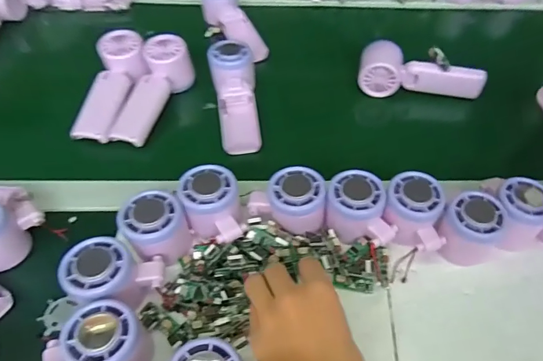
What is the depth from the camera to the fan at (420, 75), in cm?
57.3
